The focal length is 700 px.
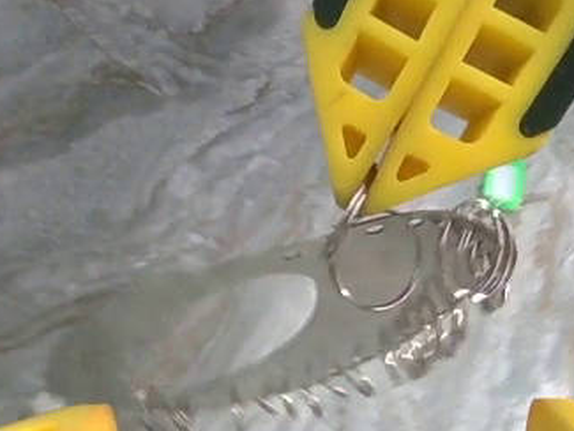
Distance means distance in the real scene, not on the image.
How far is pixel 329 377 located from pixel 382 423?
32 millimetres

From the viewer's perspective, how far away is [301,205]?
383 mm

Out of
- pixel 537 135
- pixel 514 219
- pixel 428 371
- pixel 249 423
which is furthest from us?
pixel 514 219

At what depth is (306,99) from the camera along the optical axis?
42.5 centimetres

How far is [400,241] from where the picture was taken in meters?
0.378

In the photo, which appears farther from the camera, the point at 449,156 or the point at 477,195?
the point at 477,195

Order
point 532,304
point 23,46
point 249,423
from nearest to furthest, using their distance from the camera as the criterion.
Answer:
1. point 249,423
2. point 532,304
3. point 23,46

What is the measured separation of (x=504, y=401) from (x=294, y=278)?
4.67 inches

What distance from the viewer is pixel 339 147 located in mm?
132

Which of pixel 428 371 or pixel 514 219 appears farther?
pixel 514 219

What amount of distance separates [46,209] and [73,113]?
65 millimetres

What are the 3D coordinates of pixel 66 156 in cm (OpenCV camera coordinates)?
(-12.1, -3.3, 38.2)

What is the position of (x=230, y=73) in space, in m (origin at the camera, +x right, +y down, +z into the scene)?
(-0.035, -0.089, 0.430)

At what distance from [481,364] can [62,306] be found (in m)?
0.205

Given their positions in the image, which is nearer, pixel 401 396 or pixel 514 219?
pixel 401 396

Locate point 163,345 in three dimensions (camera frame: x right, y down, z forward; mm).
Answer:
(-58, 61, 330)

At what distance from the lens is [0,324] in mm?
327

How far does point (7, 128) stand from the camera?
38.7 centimetres

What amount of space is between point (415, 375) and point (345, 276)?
0.061 m

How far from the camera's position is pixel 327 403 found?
0.324 m

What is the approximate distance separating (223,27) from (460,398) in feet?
0.893

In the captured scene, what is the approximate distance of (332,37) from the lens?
0.414 feet

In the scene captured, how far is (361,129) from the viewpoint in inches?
5.14
